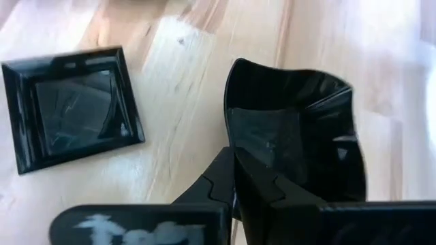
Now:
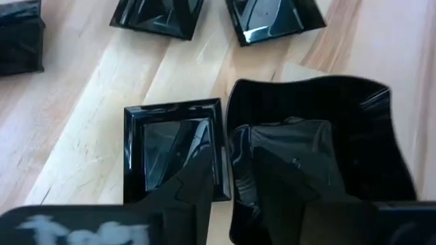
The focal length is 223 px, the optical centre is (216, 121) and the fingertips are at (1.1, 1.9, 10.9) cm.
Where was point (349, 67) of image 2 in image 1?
[223, 25]
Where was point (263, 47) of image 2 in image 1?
[141, 1]
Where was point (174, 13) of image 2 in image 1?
out of view
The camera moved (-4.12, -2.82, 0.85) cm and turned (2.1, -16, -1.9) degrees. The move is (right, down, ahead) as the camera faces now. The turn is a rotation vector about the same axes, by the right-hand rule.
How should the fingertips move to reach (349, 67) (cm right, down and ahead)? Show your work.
In image 1: (223, 25)
Lens distortion: small
Corrected for the turn = (223, 25) rotated by (-2.1, 16, 1.9) degrees = (290, 31)
Parallax in x = 290 - 349 = -59 px
Pixels from centre = 290 - 216 = 74 px
Depth = (focal length * move right - pixels from centre * move ahead) / parallax = (223 * (-4.12) - 74 * 0.85) / (-59) = (-918.76 - 62.9) / (-59) = -981.66 / (-59) = 16.6 cm
Right of the camera ~ 10.1 cm
Down from the camera ~ -4.1 cm
From the fingertips = (right, down, depth) - fingertips = (10.1, -4.1, 16.6) - (1.1, 1.9, 10.9) = (9.0, -6.0, 5.7) cm
Between the fingers? no
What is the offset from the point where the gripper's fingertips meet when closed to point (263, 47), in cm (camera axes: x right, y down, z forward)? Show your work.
In image 1: (141, 1)
Lens distortion: small
Corrected for the turn = (141, 1) rotated by (-2.1, 16, 1.9) degrees = (210, 16)
Parallax in x = 210 - 263 = -53 px
Pixels from centre = 210 - 216 = -6 px
Depth = (focal length * move right - pixels from centre * move ahead) / parallax = (223 * (-4.12) - (-6) * 0.85) / (-53) = (-918.76 - (-5.1)) / (-53) = -913.66 / (-53) = 17.2 cm
Right of the camera = (x - centre x) * depth / focal length = (263 - 216) * 17.2 / 223 = 3.6 cm
Down from the camera = (y - centre y) * depth / focal length = (47 - 121) * 17.2 / 223 = -5.7 cm
From the fingertips = (right, down, depth) - fingertips = (3.6, -5.7, 17.2) - (1.1, 1.9, 10.9) = (2.5, -7.6, 6.3) cm
Between the fingers? no
